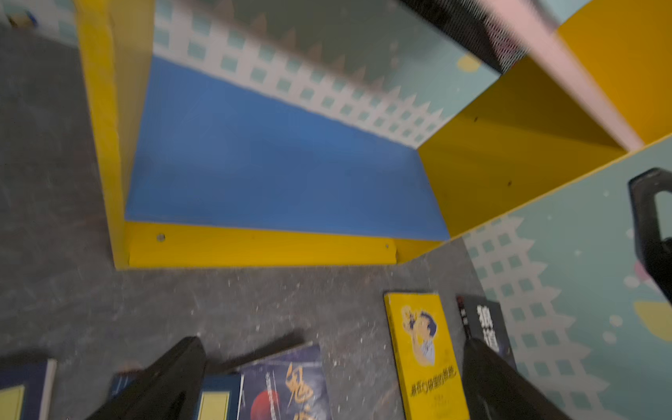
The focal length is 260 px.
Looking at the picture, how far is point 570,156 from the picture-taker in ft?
1.194

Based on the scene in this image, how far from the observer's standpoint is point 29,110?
0.336 meters

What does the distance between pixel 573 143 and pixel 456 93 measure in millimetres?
437

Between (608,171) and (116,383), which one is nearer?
(116,383)

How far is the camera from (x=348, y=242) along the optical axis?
53.3cm

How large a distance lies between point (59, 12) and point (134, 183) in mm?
399

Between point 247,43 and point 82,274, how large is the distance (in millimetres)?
445

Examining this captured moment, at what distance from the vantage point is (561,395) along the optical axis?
2.106 ft

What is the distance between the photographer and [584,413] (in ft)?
1.994

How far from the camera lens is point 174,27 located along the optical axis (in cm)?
45.4

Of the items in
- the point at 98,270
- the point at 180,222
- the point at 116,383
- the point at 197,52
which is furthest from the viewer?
the point at 197,52

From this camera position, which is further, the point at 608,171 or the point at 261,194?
the point at 608,171

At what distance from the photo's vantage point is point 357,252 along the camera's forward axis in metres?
0.536

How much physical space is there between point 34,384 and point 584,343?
927 mm

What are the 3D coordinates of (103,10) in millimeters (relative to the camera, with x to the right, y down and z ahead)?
(-92, -73, 100)

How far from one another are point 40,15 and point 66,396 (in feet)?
1.696

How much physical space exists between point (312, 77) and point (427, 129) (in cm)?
42.4

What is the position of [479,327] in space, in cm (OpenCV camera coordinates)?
(34.1, 26.1, 64.4)

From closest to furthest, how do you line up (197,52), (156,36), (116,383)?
1. (116,383)
2. (156,36)
3. (197,52)

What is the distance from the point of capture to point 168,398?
0.077m

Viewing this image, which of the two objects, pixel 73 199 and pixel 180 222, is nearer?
pixel 180 222

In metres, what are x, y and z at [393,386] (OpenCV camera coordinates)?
(0.099, 0.285, 0.467)

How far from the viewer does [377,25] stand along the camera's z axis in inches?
20.89
